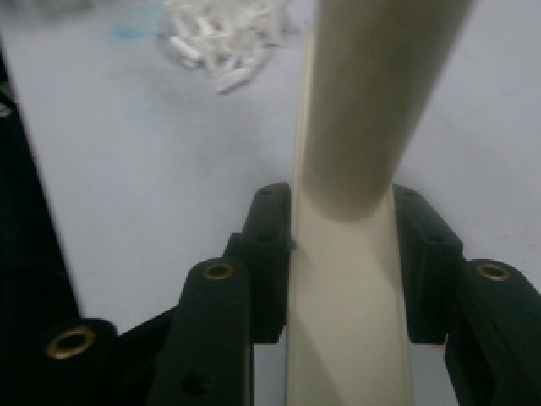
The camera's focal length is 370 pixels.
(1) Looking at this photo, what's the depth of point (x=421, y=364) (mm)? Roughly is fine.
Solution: 150
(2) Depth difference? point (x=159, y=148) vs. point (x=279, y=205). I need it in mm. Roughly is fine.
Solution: 134
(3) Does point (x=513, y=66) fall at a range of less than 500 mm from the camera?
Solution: Yes.
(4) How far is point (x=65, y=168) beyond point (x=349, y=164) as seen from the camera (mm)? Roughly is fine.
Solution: 137
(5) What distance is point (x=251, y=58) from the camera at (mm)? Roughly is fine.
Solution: 259
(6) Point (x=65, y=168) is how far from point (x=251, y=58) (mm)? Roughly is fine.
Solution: 138
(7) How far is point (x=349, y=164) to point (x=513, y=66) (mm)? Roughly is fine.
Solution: 218
